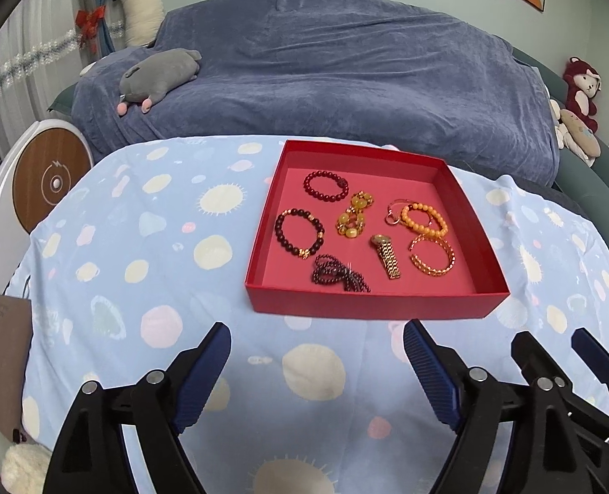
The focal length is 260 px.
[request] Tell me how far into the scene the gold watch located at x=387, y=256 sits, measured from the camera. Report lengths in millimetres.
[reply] 265 millimetres
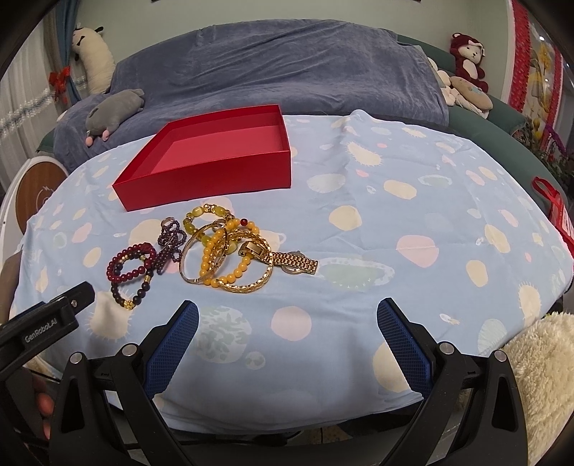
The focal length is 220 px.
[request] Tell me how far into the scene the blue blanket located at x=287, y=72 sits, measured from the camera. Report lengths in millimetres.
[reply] 984 millimetres
